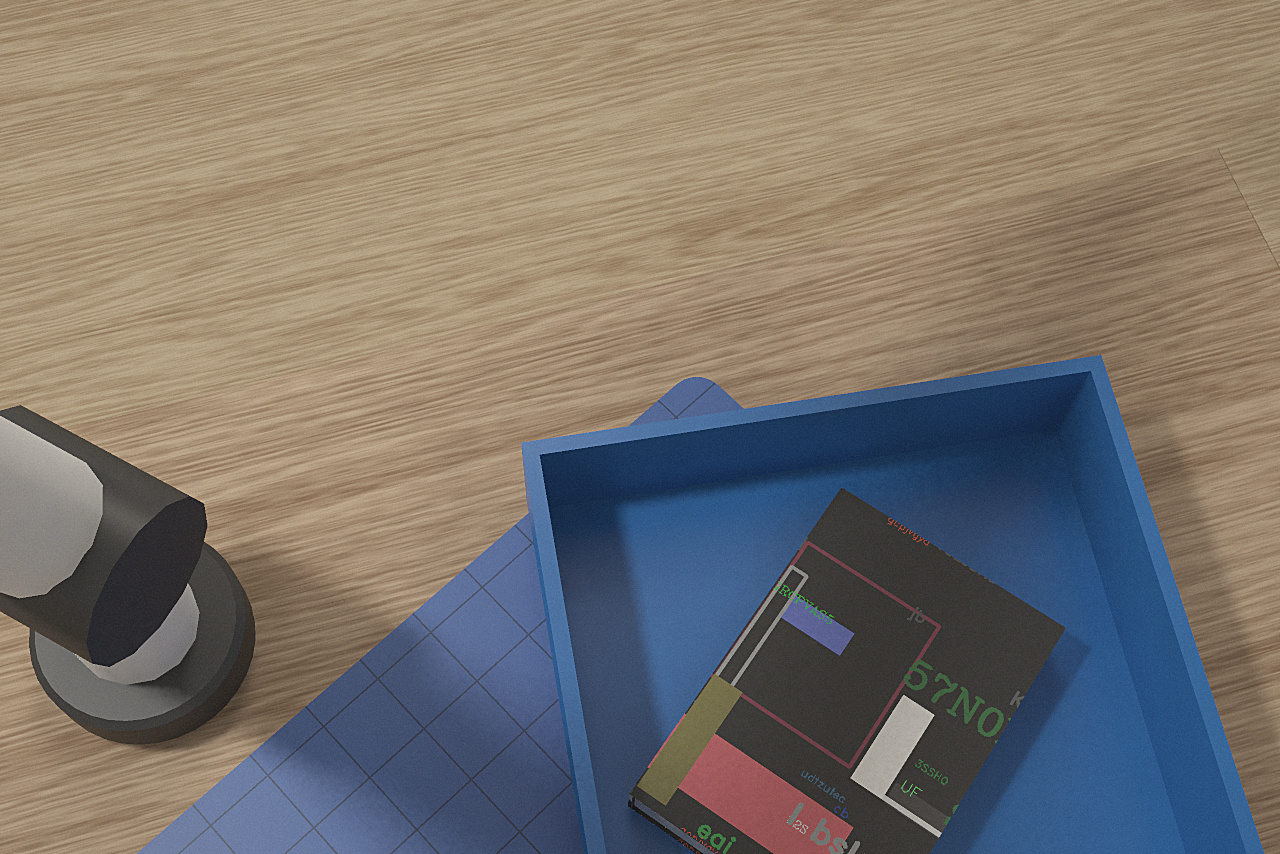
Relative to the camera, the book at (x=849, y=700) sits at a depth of 818 millimeters.
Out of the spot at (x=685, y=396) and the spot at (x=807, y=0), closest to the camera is the spot at (x=685, y=396).
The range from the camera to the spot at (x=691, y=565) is 876 millimeters.
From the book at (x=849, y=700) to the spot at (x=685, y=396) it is 198 millimeters.
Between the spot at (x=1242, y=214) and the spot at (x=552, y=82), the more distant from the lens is the spot at (x=552, y=82).
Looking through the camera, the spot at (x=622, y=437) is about 827 millimeters away.
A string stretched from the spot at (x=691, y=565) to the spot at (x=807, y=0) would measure 1310 millimeters.
